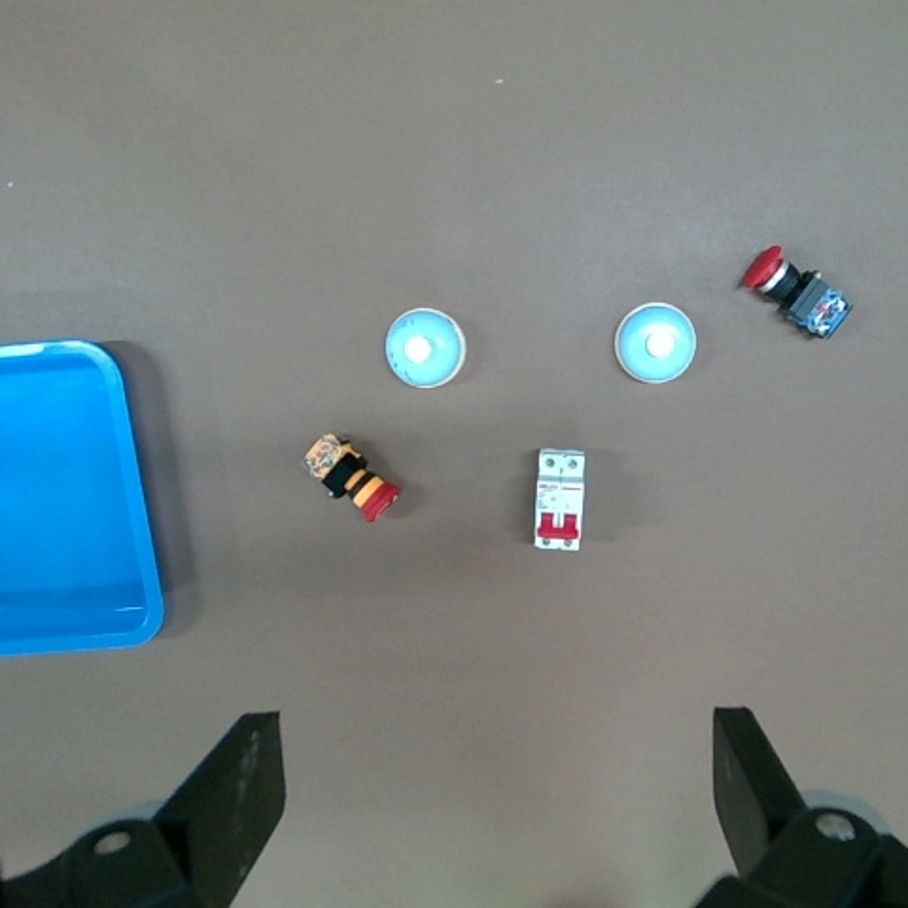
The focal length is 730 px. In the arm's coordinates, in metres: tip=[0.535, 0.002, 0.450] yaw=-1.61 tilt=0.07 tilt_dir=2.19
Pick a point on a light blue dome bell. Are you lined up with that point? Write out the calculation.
Light blue dome bell: pixel (424, 341)
Spot straight below the gripper: (558, 440)
Error right in the image ~ -0.100 m
Error up in the image ~ 0.083 m
Image right, in the arm's axes = (cos(yaw), sin(yaw)) = (cos(-1.61), sin(-1.61)) = (-0.039, -0.999)
Image up, in the arm's axes = (-sin(yaw), cos(yaw)) = (0.999, -0.039)
Move = error right * image right + error up * image up = -0.100 * (-0.039, -0.999) + 0.083 * (0.999, -0.039) = (0.087, 0.097) m
New position = tip + move = (0.535, 0.002) + (0.087, 0.097) = (0.622, 0.099) m
Distance to move = sqrt(0.087**2 + 0.097**2) = 0.130 m
Lined up (within 0.02 m)? 0.130 >= 0.02, so no
